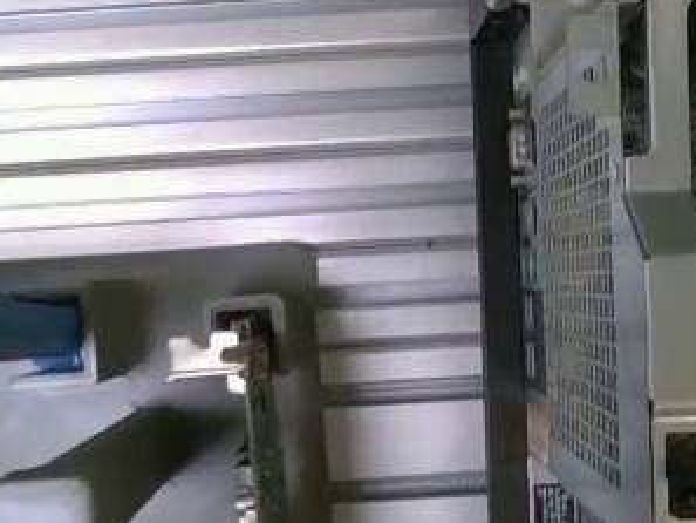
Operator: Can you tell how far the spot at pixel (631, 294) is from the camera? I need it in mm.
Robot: about 215 mm
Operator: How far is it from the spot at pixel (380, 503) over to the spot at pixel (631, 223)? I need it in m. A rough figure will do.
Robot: about 0.20 m
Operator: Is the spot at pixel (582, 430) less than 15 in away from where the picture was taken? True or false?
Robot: true
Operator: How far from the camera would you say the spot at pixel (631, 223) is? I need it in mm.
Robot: about 215 mm
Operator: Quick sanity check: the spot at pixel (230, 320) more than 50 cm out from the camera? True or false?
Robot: false
